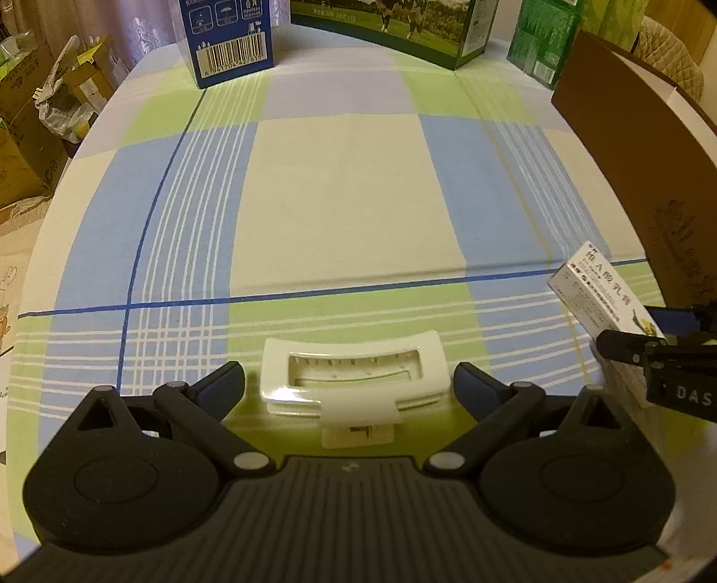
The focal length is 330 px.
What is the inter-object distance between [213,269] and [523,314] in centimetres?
19.6

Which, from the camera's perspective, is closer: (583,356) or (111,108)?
(583,356)

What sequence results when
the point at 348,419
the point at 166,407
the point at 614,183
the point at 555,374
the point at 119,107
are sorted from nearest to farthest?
the point at 166,407
the point at 348,419
the point at 555,374
the point at 614,183
the point at 119,107

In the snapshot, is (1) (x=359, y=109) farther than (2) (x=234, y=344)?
Yes

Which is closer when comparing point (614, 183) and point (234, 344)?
point (234, 344)

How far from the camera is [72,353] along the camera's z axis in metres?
0.16

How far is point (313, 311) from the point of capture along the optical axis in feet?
0.62

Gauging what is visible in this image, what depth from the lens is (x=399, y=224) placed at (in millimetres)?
218

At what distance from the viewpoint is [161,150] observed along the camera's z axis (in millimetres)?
248

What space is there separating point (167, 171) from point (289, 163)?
10.5 centimetres

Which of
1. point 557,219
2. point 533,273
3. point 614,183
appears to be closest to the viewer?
point 533,273

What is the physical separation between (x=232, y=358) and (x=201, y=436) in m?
0.11

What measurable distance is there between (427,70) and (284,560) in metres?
0.43

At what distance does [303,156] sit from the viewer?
0.803 ft

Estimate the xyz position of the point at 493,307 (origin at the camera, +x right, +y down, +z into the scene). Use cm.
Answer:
(8.7, 1.3, 19.3)

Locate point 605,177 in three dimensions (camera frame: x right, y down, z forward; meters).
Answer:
(0.271, -0.115, 0.268)

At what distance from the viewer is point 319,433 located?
156mm

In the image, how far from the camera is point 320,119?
0.27m

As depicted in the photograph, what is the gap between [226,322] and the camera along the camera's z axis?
182 millimetres

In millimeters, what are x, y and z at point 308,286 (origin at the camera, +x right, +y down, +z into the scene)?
(-25, 0, 195)

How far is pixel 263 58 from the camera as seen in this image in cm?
30.2

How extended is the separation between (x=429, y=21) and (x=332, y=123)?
204mm

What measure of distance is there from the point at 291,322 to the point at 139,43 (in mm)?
1460
